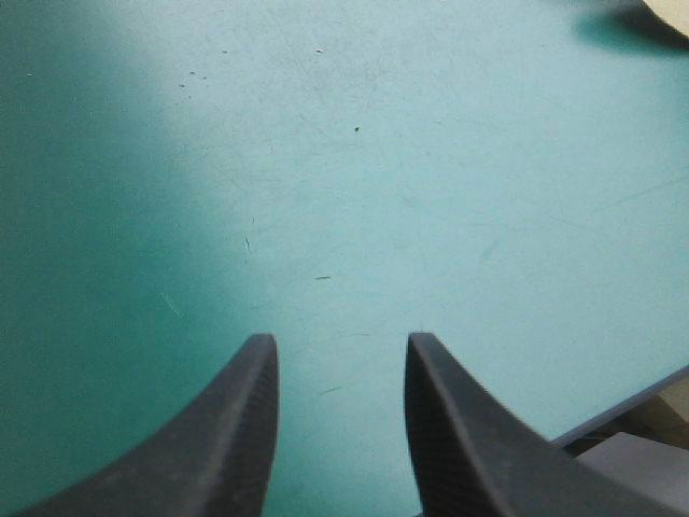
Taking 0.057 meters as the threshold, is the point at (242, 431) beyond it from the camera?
yes
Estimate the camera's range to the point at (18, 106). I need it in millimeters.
That's 372 millimeters.
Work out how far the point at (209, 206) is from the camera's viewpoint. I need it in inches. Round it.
13 inches or so.
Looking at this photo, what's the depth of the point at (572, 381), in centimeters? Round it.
Looks like 29 centimeters.
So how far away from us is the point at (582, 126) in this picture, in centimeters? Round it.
Estimated at 36 centimeters.
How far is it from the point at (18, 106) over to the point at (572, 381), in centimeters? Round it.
39 centimeters or so.
